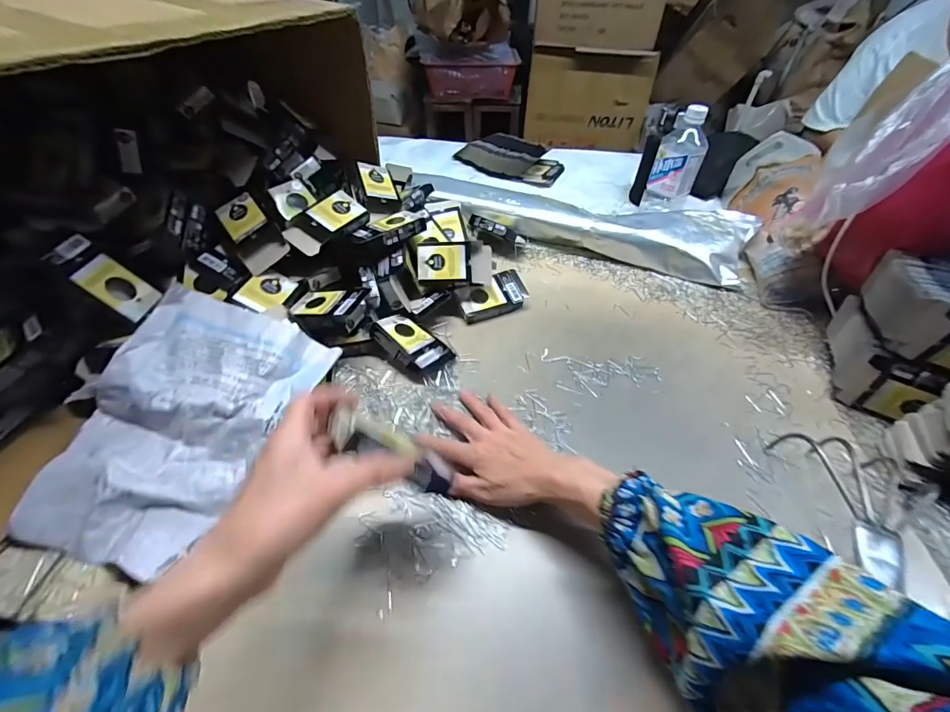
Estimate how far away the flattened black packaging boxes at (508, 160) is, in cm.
93.5
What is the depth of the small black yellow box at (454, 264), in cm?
55.5
